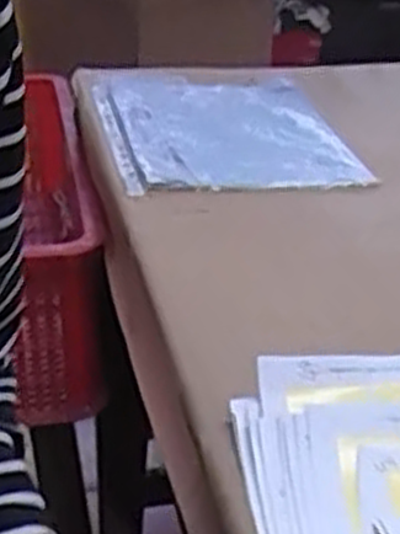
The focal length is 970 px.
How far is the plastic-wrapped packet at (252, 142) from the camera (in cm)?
98.0
